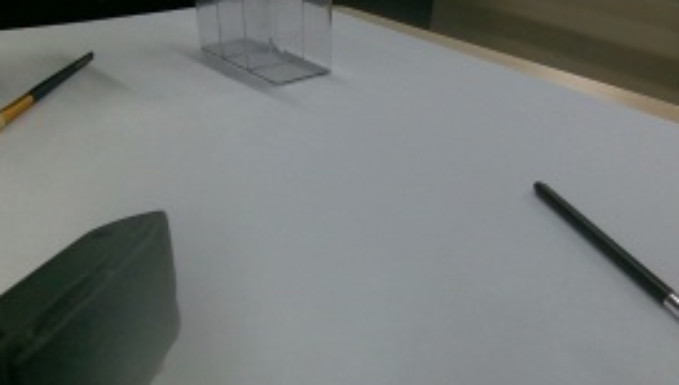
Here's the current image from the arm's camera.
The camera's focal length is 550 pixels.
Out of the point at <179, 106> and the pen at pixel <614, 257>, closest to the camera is the pen at pixel <614, 257>.
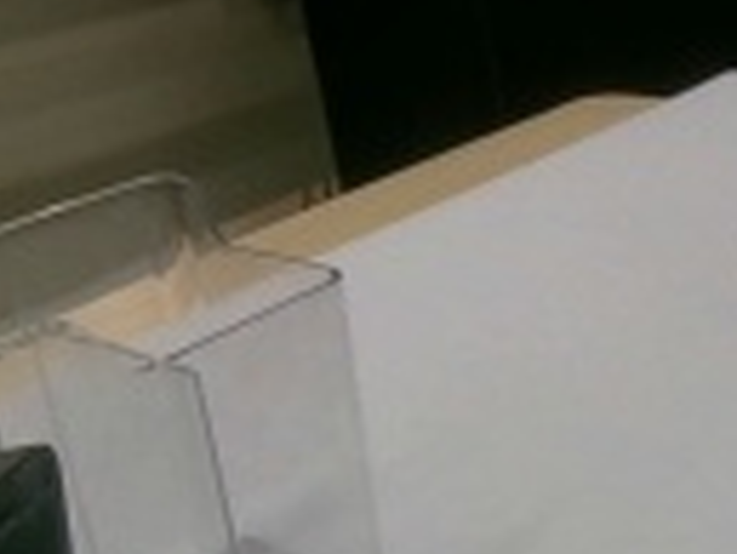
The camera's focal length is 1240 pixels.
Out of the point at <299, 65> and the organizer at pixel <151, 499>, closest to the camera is the organizer at pixel <151, 499>.
